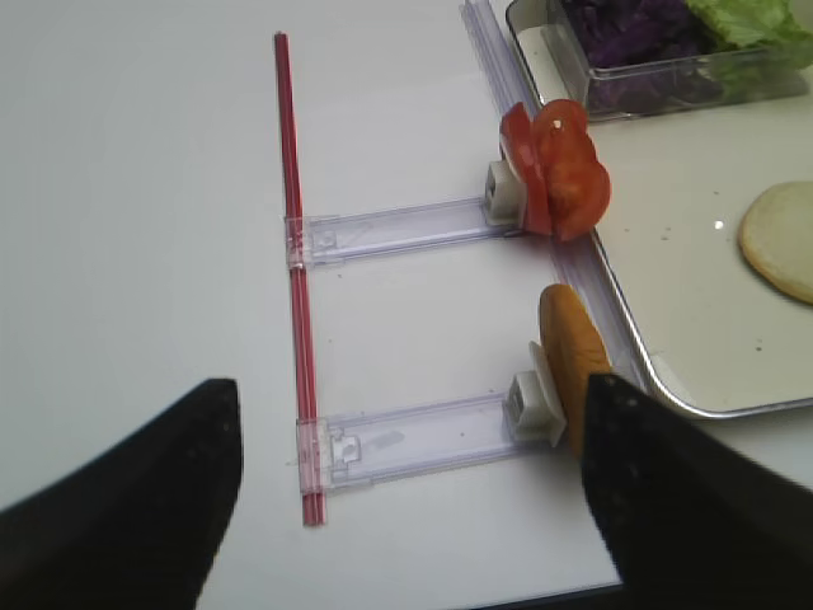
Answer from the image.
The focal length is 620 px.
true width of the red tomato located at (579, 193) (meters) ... 0.037
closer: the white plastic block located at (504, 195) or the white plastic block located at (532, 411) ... white plastic block located at (532, 411)
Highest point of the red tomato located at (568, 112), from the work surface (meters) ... 0.060
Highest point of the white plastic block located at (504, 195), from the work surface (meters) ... 0.046
